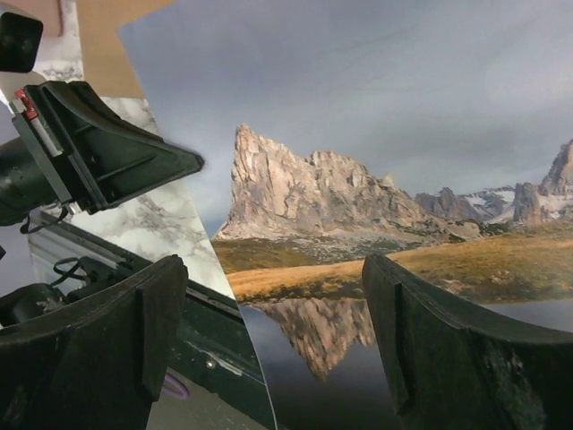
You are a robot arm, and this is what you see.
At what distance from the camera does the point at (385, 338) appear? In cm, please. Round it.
About 12 centimetres.

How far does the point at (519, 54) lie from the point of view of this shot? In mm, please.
About 205 millimetres.

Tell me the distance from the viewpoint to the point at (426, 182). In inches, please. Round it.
About 10 inches.

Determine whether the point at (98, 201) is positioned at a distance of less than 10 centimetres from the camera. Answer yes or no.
No.

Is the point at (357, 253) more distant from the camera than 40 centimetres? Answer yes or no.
No.

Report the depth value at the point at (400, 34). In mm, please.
About 235 millimetres.

